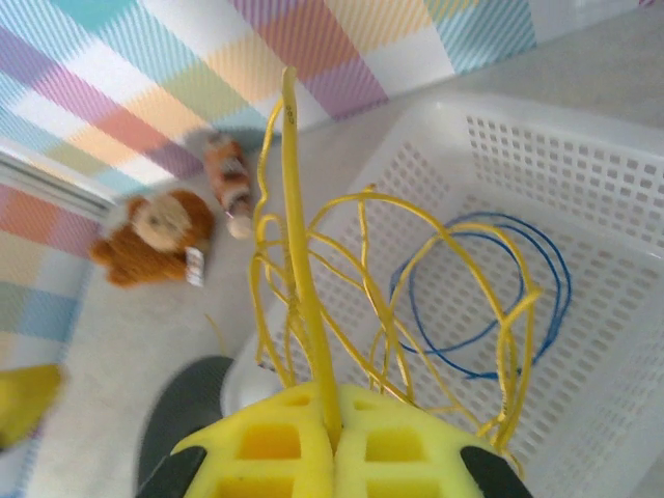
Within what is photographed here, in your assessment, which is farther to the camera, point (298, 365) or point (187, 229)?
point (187, 229)

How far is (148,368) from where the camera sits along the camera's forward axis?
60.9cm

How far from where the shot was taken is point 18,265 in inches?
29.95

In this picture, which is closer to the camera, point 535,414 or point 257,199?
point 535,414

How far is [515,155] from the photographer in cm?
33.8

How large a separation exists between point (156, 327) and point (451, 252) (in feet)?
1.542

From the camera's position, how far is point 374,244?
0.392 meters

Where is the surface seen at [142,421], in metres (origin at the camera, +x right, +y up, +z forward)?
(-0.263, -0.244, 0.576)

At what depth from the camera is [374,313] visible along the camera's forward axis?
42.2cm

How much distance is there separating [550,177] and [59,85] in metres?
0.623

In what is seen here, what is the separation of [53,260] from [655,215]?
3.102 feet

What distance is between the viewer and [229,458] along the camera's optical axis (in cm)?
6.1

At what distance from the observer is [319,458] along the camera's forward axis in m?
0.061

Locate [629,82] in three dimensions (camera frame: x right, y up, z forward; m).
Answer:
(0.275, 0.153, 0.368)

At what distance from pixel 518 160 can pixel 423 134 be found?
0.084 metres

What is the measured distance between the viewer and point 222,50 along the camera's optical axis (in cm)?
48.1

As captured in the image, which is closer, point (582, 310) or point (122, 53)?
point (582, 310)

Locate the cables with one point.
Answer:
(306, 259)
